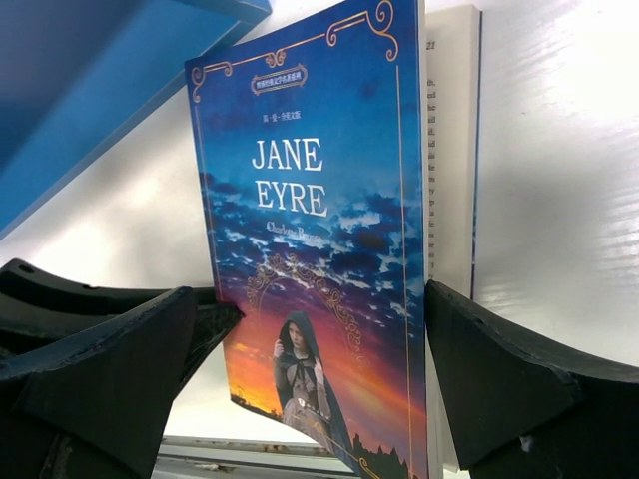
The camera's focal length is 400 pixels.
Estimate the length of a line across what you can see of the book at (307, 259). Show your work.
Actual size: about 20.2 cm
Opposite edges: (305, 19), (309, 436)
Apparent size = sqrt((309 - 305)^2 + (436 - 19)^2) = 417 px
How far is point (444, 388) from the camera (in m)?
0.123
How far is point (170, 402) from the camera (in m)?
0.124
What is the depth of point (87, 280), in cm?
37.6
